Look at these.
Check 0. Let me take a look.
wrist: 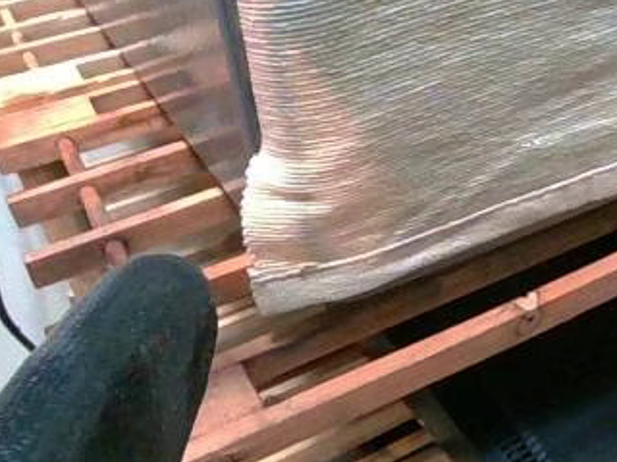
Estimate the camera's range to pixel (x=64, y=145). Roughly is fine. Approx. 384 millimeters.
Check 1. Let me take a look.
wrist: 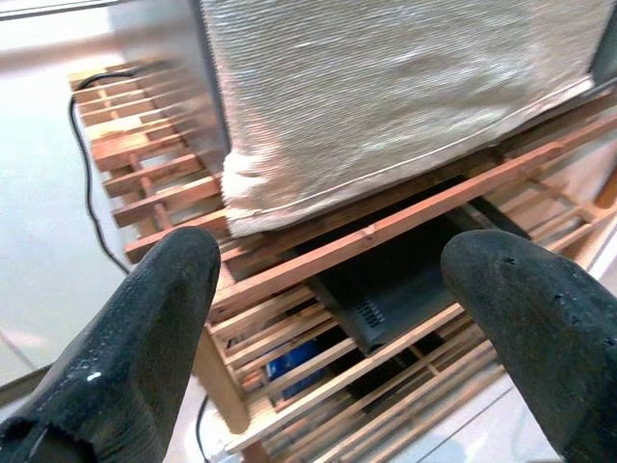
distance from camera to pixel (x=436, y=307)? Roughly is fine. Approx. 418 millimeters.
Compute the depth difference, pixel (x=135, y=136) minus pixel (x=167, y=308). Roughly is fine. Approx. 314 millimeters.
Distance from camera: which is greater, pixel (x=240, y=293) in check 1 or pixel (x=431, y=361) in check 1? Pixel (x=431, y=361) in check 1.
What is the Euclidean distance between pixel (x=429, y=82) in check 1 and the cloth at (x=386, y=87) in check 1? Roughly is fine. Approx. 33 millimeters.
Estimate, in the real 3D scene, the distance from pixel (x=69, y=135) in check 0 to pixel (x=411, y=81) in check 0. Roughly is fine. Approx. 229 millimeters.
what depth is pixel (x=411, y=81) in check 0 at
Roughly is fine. Approx. 209 millimeters.
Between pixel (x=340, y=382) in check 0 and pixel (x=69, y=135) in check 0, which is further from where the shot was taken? Pixel (x=69, y=135) in check 0.
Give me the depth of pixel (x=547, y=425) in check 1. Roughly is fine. Approx. 71 millimeters.
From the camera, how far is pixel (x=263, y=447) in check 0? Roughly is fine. Approx. 233 millimeters.
